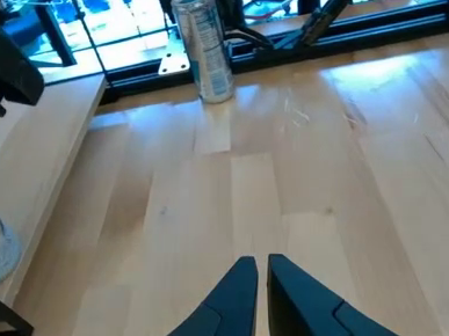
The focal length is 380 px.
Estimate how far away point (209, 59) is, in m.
0.48
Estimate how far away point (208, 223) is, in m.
0.37
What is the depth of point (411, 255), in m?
0.30
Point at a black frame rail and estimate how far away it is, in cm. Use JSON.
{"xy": [1, 315], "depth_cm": 28.9}
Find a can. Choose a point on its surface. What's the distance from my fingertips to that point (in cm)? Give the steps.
Where the fingertips would meet: pixel (255, 271), depth ≈ 11.0 cm
Can: pixel (210, 86), depth ≈ 50.3 cm
Ahead = object depth − fingertip depth = 50.3 − 11.0 = 39.3 cm
Right of the fingertips ≈ -2.3 cm
Down from the fingertips ≈ -17.9 cm
Straight-line distance = √(ahead² + right² + down²) = √(39.3² + (-2.3)² + (-17.9)²) = 43.2 cm
